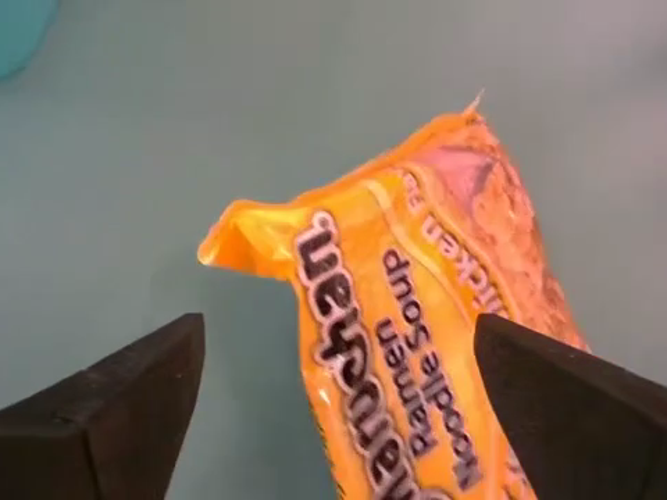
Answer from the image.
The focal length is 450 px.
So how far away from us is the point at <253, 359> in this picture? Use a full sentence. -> Relative to the camera, the point at <253, 359> sits at a depth of 138 mm.
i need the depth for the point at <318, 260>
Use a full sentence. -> As far as I can tell, the point at <318, 260> is 105 mm from the camera.
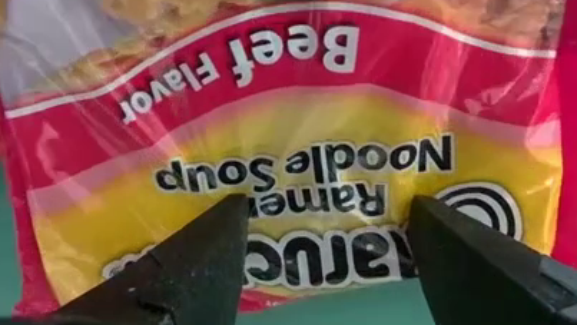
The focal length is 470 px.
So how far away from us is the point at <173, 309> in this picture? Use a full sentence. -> Relative to the camera, the point at <173, 309> sits at a depth of 60 mm.
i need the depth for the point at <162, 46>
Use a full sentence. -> As far as I can tell, the point at <162, 46> is 91 mm from the camera.
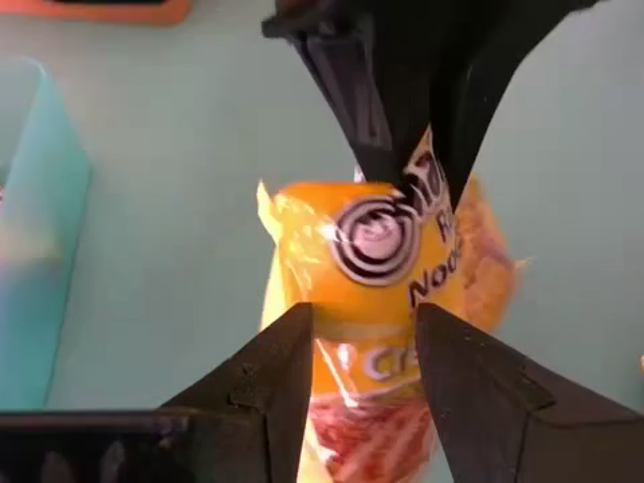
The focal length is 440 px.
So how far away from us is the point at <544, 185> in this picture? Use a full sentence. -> Relative to the camera, the point at <544, 185> sits at a depth of 258 mm.
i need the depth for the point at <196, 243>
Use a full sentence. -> As far as I can tell, the point at <196, 243> is 245 mm from the camera.
